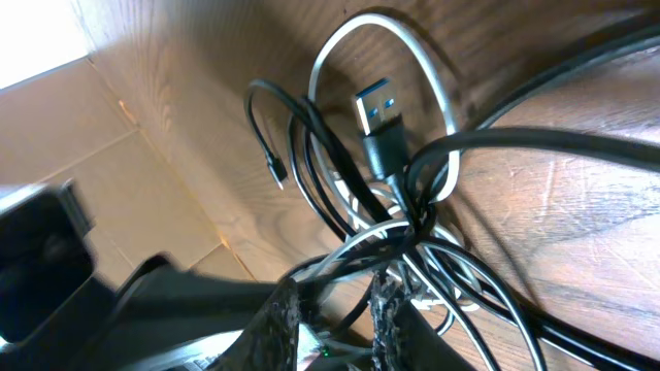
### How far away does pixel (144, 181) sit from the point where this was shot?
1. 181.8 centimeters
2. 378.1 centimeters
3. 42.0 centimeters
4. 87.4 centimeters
4

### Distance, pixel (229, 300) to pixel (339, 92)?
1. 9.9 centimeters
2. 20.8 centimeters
1

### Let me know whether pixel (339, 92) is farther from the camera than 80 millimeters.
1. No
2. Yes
2

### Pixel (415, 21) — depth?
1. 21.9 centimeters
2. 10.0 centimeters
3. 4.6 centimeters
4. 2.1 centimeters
2

